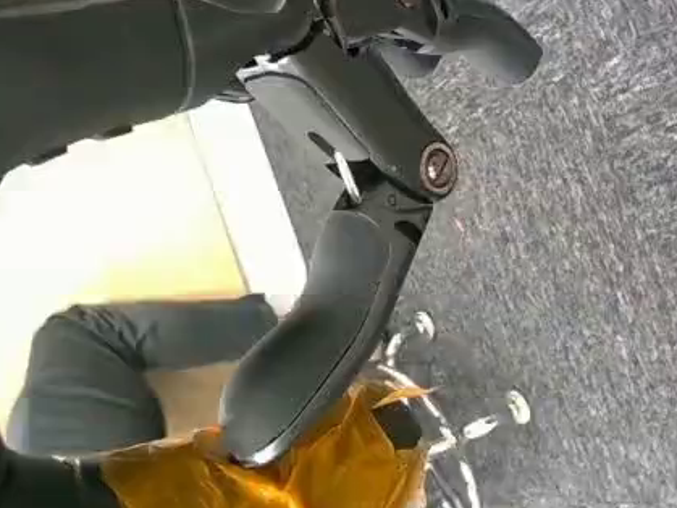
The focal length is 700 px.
Now determine: pixel 146,159 or pixel 530,505, which is farther from the camera?
Pixel 146,159.
How far back from the lens is pixel 674,102? Report lengths in m.
Roughly 0.440 m.
Which would the camera see as farther away: pixel 571,54 or pixel 68,206?
Pixel 68,206.
From where this photo was taken, how far away is pixel 660,93? Report lengths in m.
Roughly 0.447 m.
How far away does pixel 608,398 sit from the point where this was shot? Report lengths in m.
Roughly 0.586 m.
What's the 3D distance pixel 571,54 to pixel 660,93? Report lengths in m.
Roughly 0.077 m.
